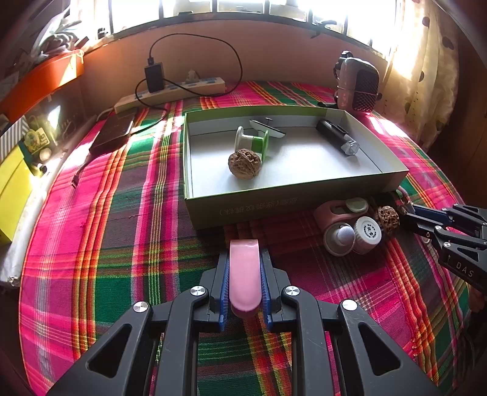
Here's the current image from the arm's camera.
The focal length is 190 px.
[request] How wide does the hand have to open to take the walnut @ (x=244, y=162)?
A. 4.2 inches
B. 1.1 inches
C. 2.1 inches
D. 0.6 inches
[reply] B
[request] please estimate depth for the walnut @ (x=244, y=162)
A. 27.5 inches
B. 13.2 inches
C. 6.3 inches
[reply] C
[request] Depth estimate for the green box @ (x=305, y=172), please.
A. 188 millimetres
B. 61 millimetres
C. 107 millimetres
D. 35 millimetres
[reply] A
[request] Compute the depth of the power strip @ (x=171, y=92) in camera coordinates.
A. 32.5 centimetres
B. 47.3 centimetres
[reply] A
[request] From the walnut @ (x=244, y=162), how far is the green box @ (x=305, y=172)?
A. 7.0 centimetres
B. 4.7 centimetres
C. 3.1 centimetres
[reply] A
